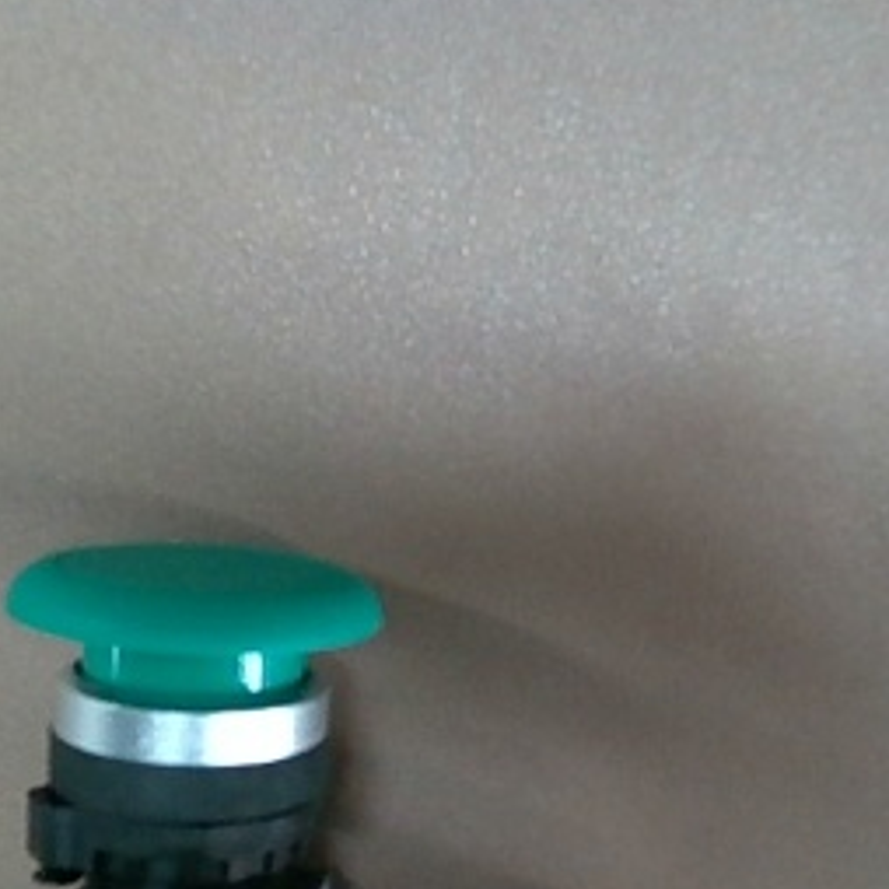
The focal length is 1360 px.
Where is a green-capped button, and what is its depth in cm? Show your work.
Position in the image: (176, 624)
Endpoints: (33, 626), (376, 626)
Span in pixels = 376 - 33 = 343 px
True span ~ 3.5 cm
Depth = focal length * true span / span in pixels = 1360 * 3.5 / 343 = 13.9 cm
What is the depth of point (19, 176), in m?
0.159
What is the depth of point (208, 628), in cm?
13.4
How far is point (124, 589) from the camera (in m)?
0.137
